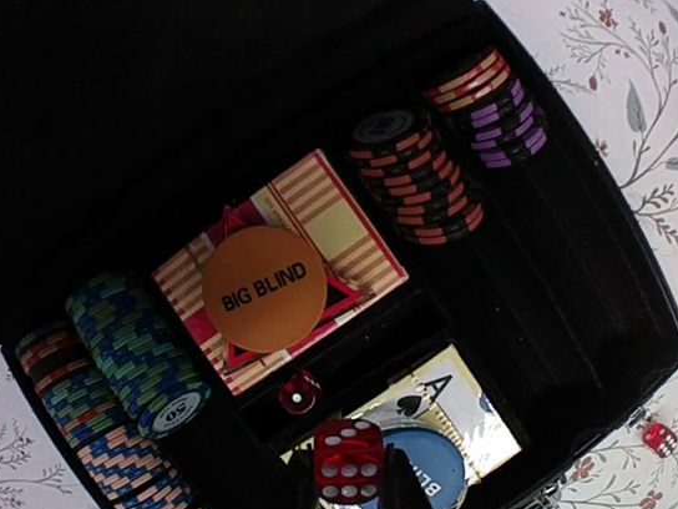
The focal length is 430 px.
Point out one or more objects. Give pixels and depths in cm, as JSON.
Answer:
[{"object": "blue disc", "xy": [433, 475], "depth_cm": 15.7}, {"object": "small red die", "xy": [299, 391], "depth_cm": 17.8}]

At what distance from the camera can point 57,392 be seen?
0.156m

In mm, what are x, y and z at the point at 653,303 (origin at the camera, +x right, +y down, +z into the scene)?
(152, 24, 165)

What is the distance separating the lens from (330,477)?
0.080 metres

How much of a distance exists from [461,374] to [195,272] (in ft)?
0.395

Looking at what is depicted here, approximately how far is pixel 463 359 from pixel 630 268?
0.093 m

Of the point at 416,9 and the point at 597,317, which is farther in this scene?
the point at 597,317

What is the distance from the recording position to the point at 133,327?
0.159 metres

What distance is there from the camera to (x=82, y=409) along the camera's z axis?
0.158 metres

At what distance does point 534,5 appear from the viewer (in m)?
0.193

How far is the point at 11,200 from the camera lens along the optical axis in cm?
12.6

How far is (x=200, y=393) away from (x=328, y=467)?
0.379ft

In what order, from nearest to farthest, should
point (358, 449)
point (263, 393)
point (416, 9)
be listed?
1. point (358, 449)
2. point (416, 9)
3. point (263, 393)

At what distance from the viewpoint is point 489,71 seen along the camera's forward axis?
0.498 ft

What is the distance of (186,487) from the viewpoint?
173mm

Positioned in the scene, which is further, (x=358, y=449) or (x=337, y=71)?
(x=337, y=71)

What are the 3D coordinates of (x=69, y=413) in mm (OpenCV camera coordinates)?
(-121, 71, 155)

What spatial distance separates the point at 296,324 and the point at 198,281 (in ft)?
0.156
